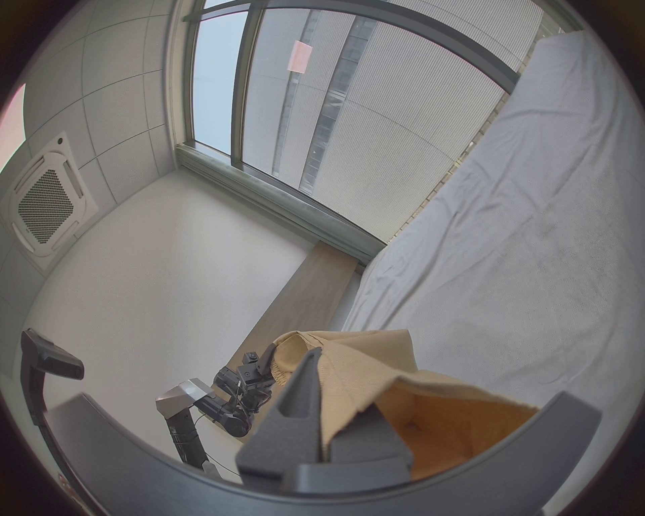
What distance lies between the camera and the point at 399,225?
48.94 inches

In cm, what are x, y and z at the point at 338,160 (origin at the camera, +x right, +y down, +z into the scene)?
(11.7, -70.6, 114.2)

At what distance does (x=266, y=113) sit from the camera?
1.094 metres

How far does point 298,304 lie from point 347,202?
0.860m

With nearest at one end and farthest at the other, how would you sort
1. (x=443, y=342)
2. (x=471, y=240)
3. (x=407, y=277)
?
1. (x=443, y=342)
2. (x=471, y=240)
3. (x=407, y=277)

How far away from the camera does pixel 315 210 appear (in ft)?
4.398

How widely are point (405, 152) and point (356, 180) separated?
39.2cm

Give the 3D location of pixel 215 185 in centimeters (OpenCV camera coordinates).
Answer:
(-119.4, -82.4, 167.8)

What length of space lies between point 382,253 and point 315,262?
0.519 metres

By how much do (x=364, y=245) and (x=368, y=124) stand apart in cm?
84.8

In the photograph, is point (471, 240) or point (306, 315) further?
point (306, 315)

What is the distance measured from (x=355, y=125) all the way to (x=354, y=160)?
0.230m

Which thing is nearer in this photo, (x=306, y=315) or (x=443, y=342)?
(x=443, y=342)

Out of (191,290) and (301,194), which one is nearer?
(191,290)

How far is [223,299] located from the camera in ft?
3.585

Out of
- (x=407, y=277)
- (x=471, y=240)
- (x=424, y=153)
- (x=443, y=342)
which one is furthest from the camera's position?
(x=424, y=153)

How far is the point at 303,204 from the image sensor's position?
134.6 cm

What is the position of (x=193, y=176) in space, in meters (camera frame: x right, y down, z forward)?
(-1.548, -0.990, 1.679)

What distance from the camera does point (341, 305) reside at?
4.265 ft

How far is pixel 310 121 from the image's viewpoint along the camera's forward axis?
102.1cm

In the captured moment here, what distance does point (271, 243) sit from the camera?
4.833ft

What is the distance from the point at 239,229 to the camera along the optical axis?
145.3cm

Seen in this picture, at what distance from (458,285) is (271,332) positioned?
39.03 inches
